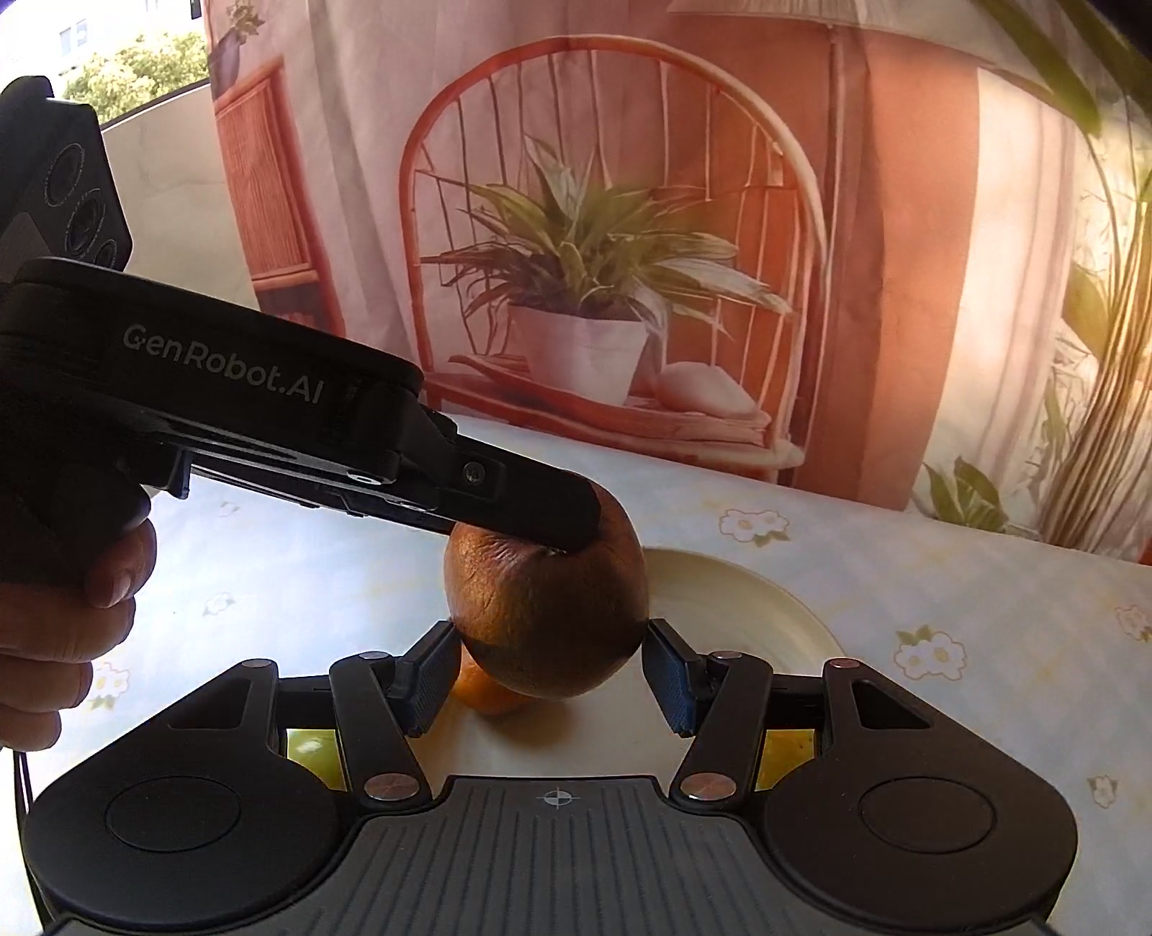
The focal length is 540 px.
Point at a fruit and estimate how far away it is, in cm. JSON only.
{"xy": [549, 622], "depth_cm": 11.4}
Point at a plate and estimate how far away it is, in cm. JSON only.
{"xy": [605, 732], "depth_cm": 21.4}
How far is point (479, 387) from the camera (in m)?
0.576
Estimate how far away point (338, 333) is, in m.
0.617
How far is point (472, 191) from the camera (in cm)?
42.6
